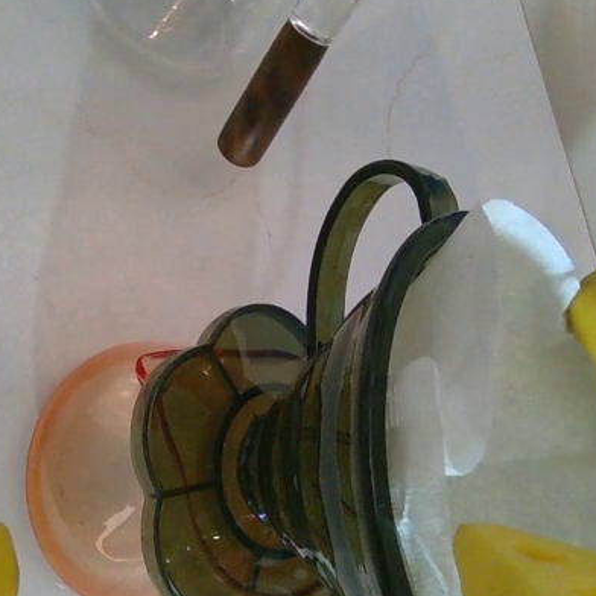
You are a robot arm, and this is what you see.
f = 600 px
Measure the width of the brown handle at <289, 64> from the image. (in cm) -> 2 centimeters, roughly.
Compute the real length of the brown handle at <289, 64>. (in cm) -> Estimated 6 centimeters.
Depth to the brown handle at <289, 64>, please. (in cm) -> It's roughly 24 centimeters from the lens.
